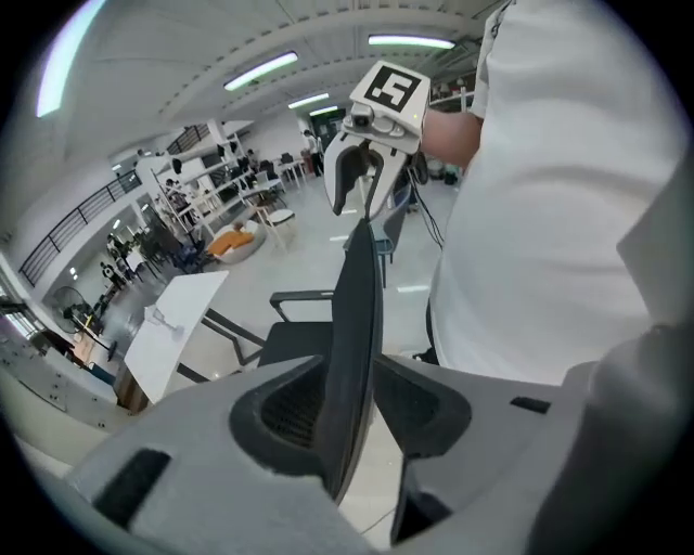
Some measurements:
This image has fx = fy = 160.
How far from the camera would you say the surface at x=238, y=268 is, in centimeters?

About 218.8 centimeters.

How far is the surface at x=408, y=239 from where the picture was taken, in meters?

Maybe 1.920 meters.

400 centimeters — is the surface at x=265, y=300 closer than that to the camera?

Yep

